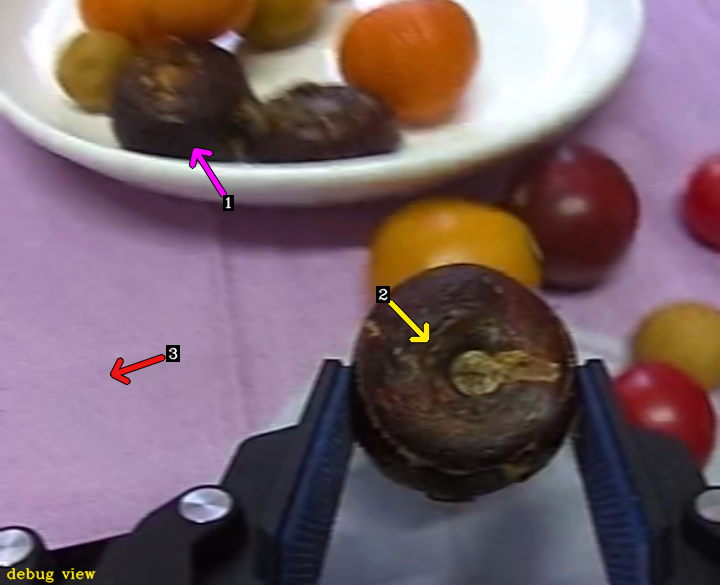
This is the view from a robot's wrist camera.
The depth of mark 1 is 17.9 centimeters.
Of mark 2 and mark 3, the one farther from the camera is mark 3.
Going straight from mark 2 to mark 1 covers 9.8 centimeters.
